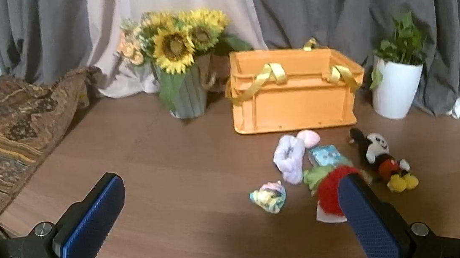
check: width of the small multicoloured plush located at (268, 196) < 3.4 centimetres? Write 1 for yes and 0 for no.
0

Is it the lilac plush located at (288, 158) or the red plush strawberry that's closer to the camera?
red plush strawberry

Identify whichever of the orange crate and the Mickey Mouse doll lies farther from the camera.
orange crate

